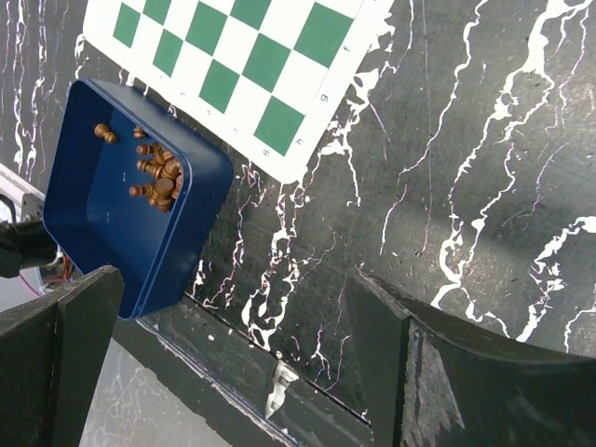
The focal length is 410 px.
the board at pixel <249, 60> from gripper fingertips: 25 centimetres
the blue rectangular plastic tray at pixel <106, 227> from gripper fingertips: 38 centimetres
